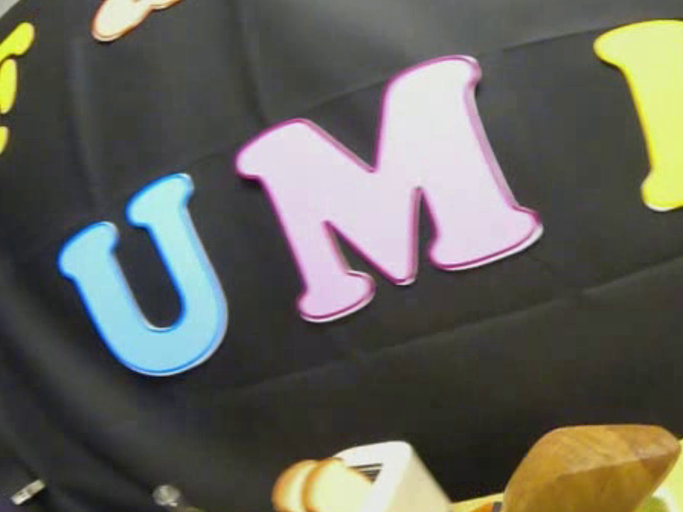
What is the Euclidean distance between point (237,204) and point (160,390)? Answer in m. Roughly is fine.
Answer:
0.38 metres
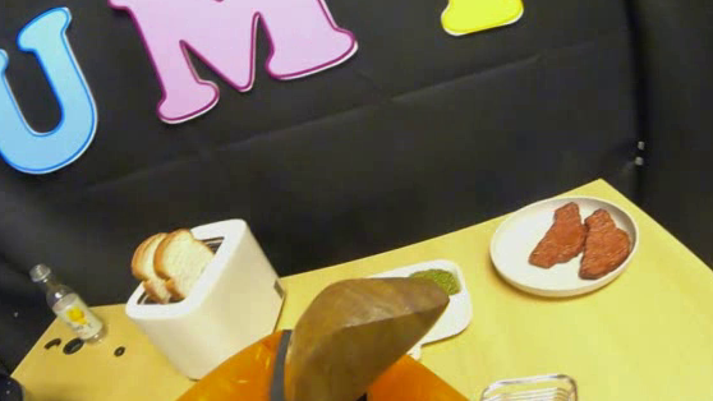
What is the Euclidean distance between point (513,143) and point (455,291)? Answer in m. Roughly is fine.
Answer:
0.37 metres
